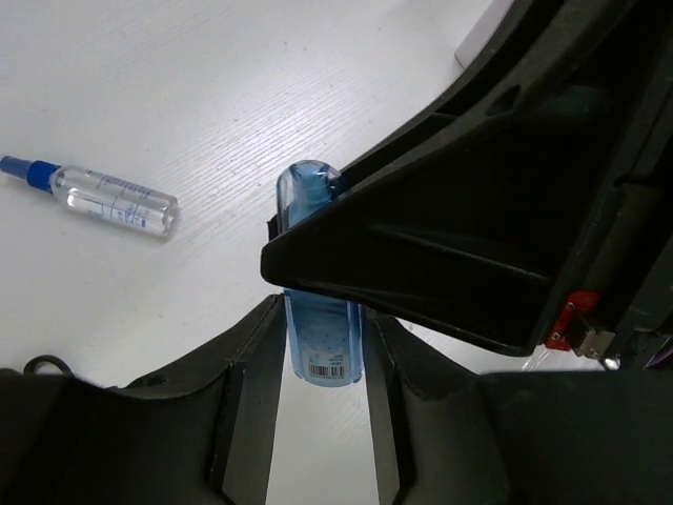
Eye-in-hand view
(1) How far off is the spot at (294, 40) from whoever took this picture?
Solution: 39.8 cm, roughly.
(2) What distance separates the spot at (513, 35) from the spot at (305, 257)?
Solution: roughly 8.1 cm
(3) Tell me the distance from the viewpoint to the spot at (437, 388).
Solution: Roughly 6.8 cm.
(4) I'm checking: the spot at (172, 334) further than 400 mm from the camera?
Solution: no
